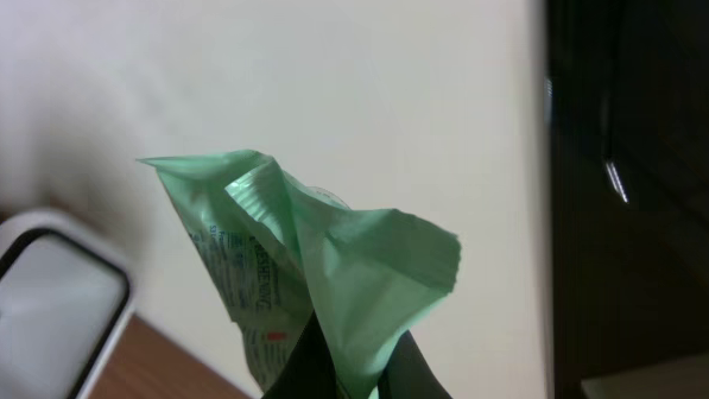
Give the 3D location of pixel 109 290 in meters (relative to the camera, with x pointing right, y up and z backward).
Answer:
(-0.144, -0.053, -0.224)

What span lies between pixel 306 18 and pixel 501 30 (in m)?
0.115

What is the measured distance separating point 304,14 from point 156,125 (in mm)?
113

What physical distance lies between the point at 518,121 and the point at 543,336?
317 millimetres

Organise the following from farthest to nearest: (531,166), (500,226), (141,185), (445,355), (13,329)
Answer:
(445,355)
(500,226)
(531,166)
(141,185)
(13,329)

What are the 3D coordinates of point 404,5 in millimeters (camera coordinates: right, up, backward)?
(27, 106, -208)

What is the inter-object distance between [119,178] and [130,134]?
3.7 centimetres

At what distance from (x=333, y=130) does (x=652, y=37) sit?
0.225 meters

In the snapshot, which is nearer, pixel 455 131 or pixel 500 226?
pixel 455 131

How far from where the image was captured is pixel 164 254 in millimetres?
306

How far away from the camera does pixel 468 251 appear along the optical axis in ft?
1.119

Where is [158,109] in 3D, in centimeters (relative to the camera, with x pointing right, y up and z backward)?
(-11.7, 5.4, -22.8)

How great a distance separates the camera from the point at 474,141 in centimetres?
27.0

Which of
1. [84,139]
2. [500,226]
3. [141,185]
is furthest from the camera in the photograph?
[500,226]

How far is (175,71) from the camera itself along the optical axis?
0.704 ft

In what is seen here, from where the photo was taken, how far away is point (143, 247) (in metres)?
0.298

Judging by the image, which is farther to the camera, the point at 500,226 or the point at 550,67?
the point at 500,226

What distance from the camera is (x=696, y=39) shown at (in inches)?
10.55

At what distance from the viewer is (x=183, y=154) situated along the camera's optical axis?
249 mm

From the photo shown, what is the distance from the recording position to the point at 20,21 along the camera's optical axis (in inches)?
7.51

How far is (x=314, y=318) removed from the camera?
8.4 cm

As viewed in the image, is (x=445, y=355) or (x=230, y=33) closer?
(x=230, y=33)

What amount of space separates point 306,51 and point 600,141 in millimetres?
237
